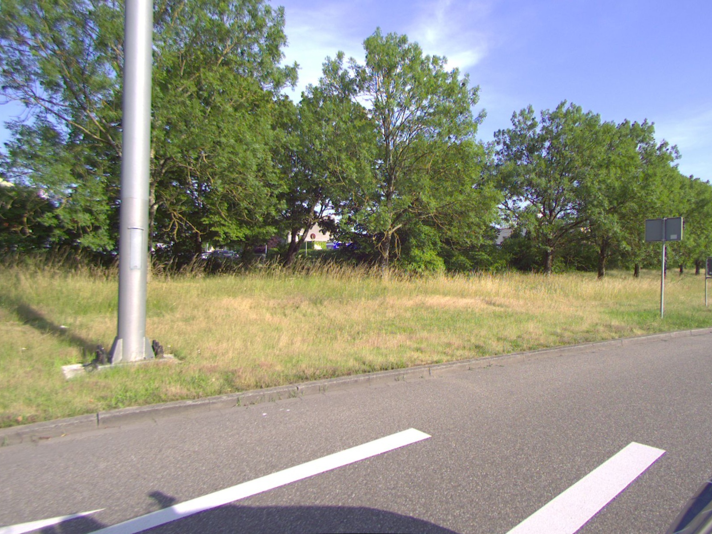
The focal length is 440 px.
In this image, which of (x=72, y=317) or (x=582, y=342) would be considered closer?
(x=582, y=342)

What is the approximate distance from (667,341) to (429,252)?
1703cm

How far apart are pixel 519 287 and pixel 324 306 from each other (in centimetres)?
1088

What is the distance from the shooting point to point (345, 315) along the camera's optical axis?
10.5m

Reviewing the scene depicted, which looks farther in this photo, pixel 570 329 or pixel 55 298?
pixel 55 298

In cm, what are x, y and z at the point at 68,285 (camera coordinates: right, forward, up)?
(-672, 1048, -40)

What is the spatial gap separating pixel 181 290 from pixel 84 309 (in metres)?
2.39

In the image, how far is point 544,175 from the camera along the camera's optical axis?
28885 mm

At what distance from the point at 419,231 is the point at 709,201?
32.1m

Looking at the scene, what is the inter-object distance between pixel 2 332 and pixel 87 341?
61.5 inches

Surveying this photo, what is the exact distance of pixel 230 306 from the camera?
34.6ft

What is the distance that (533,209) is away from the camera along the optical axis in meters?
24.8

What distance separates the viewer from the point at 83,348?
689cm

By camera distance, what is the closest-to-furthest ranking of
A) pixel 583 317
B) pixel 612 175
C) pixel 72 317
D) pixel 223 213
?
pixel 72 317, pixel 583 317, pixel 223 213, pixel 612 175

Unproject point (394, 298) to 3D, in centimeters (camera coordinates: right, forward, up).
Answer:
(115, 1295, -88)

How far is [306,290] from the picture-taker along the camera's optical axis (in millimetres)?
12813

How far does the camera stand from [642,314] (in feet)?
39.4

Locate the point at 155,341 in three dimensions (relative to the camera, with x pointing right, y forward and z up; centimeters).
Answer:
(-338, 755, -122)

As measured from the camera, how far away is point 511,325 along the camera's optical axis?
9.77 metres

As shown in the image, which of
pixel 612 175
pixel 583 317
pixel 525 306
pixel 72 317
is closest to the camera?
pixel 72 317

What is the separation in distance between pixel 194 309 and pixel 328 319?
297cm

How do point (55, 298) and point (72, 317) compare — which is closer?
point (72, 317)

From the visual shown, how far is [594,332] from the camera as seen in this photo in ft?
28.9
